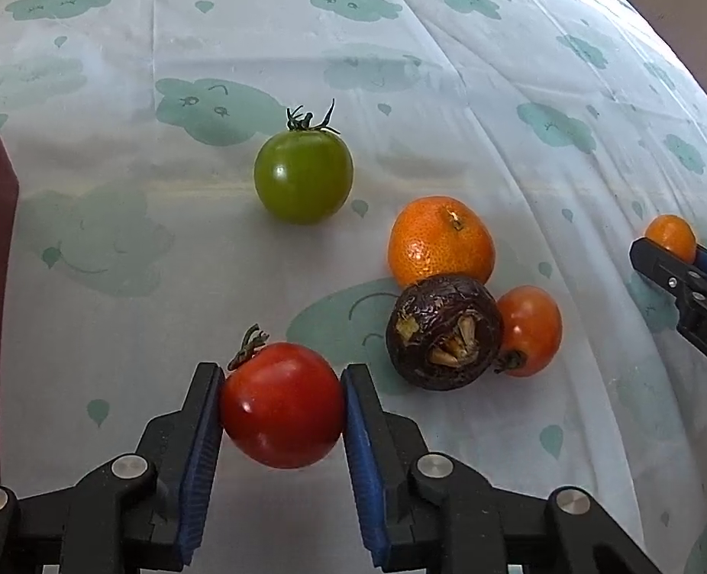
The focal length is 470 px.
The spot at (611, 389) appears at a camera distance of 19.2 cm.
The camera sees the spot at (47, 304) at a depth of 13.6 cm.
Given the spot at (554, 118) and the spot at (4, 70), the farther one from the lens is the spot at (554, 118).
